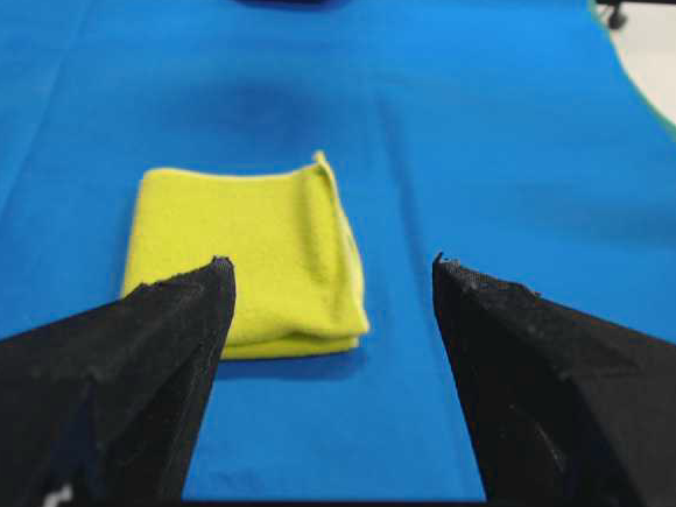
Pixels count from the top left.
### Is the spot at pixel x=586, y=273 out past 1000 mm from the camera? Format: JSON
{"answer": false}

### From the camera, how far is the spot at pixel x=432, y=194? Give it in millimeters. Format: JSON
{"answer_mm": 543}

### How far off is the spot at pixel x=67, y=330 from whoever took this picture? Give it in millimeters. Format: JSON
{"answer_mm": 116}

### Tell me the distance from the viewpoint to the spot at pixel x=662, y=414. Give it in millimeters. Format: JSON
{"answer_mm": 90}

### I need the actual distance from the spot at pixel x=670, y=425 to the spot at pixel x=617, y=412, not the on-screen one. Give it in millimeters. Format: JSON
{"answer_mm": 7}

